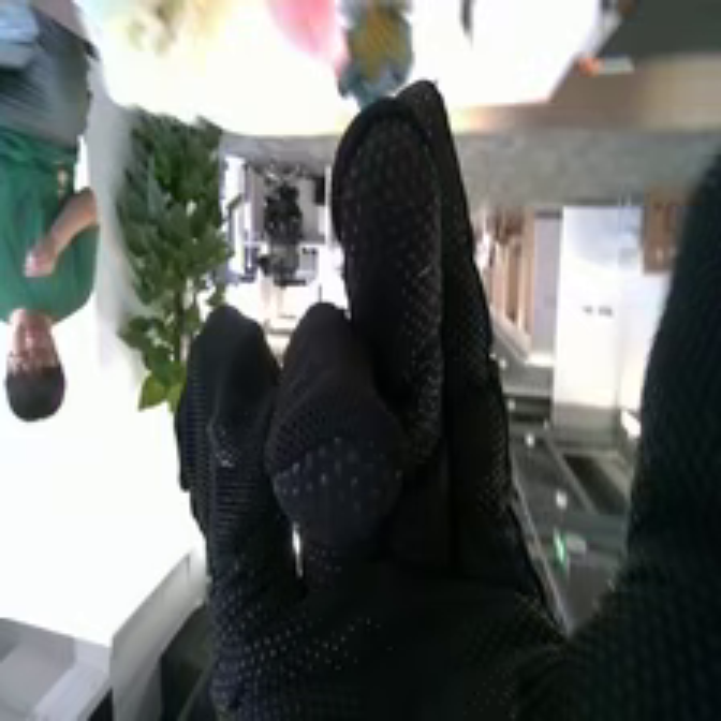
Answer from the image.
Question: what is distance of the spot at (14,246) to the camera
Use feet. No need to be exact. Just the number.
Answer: 5

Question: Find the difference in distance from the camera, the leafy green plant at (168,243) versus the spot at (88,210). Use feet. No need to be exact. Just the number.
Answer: 3

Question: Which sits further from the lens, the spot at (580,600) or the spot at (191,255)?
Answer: spot at (580,600)

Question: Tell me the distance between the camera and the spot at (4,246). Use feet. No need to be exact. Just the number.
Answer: 5

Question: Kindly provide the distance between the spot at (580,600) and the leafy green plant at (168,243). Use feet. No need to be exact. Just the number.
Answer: 13

